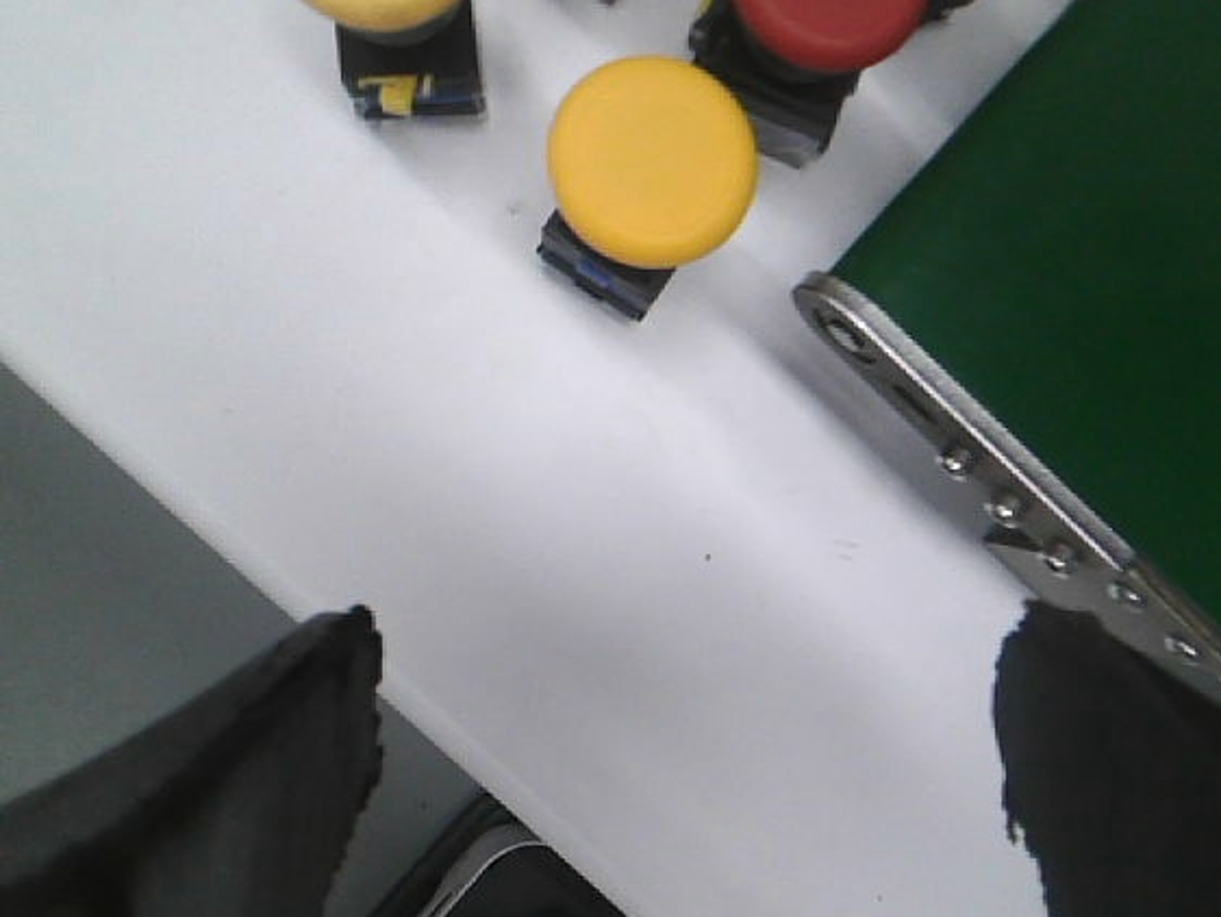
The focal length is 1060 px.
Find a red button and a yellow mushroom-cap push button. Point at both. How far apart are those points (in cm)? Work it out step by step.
Red button: pixel (822, 16), depth ≈ 19.6 cm
Yellow mushroom-cap push button: pixel (407, 72), depth ≈ 22.6 cm
Offset across the image ≈ 8.4 cm
Depth offset = 22.6 - 19.6 = 3.0 cm
Distance = √(offset across the image² + depth offset²) = √(8.4² + 3.0²) = 8.9 cm
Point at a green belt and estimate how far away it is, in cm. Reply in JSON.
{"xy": [1122, 300], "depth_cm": 20.7}
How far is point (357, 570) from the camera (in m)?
0.255
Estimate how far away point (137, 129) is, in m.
0.252
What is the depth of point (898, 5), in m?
0.197
